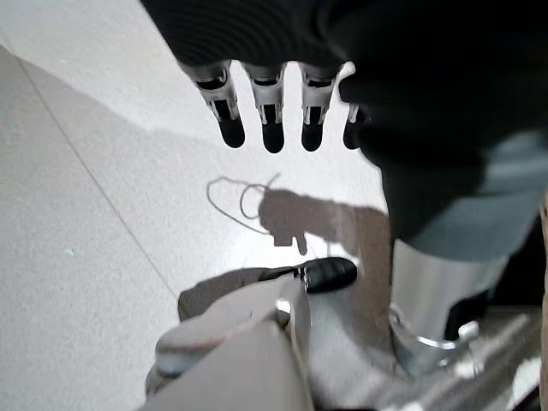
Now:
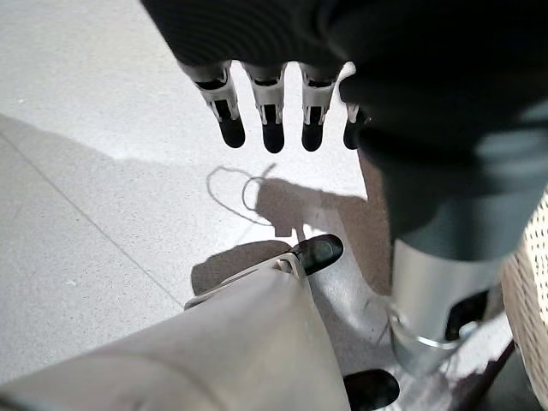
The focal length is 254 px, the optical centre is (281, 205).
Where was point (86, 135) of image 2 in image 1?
[118, 107]
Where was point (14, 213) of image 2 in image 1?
[29, 170]
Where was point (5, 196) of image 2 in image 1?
[24, 151]
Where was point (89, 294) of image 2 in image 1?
[84, 268]
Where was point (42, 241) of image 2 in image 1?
[50, 204]
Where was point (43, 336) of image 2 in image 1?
[28, 302]
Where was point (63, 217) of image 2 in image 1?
[77, 184]
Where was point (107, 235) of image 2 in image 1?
[116, 211]
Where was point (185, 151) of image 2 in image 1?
[213, 141]
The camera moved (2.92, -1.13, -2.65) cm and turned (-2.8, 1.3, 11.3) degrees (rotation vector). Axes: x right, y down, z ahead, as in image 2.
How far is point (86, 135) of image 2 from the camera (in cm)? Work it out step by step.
Same point in image 1: (118, 107)
Lens distortion: small
With the camera's turn undone = (118, 107) rotated by (2.8, -1.3, -11.3) degrees = (89, 127)
Parallax in y = 127 − 135 = -8 px, too small to triangulate
Estimated depth ≈ 59.7 cm
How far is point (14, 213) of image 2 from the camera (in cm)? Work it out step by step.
Same point in image 1: (29, 170)
Lens distortion: small
With the camera's turn undone = (29, 170) rotated by (2.8, -1.3, -11.3) degrees = (13, 209)
Parallax in y = 209 − 213 = -4 px, too small to triangulate
Estimated depth ≈ 58.2 cm
